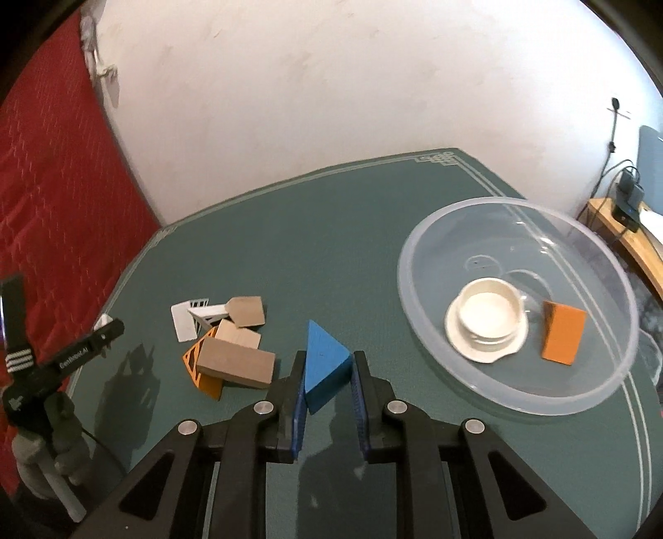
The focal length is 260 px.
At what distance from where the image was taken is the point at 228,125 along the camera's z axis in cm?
43.8

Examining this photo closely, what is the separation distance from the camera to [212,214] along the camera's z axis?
1.593 feet

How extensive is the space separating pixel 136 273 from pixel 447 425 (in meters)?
0.581

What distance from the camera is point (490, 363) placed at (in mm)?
150

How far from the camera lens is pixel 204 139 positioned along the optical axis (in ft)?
1.501

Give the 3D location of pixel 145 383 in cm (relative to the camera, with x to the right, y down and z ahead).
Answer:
(-20.9, 10.2, 21.5)

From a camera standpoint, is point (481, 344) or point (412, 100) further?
point (412, 100)

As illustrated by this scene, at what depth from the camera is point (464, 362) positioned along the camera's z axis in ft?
0.409

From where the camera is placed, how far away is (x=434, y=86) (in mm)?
354

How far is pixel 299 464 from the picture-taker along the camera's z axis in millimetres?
138

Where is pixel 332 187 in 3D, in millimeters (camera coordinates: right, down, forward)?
(0, -176, 408)

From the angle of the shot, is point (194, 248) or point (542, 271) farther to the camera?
point (194, 248)

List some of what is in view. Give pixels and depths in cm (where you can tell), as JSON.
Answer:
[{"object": "white cup", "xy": [491, 313], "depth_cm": 15.5}, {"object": "blue triangular block", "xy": [325, 365], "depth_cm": 10.3}, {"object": "orange block", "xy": [564, 338]}, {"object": "clear plastic bowl", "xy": [419, 249]}]

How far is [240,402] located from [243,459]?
145mm

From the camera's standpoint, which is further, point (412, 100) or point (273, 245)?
point (412, 100)

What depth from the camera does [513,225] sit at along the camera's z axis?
220mm

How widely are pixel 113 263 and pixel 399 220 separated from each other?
59.5 centimetres

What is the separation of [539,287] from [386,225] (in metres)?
0.187
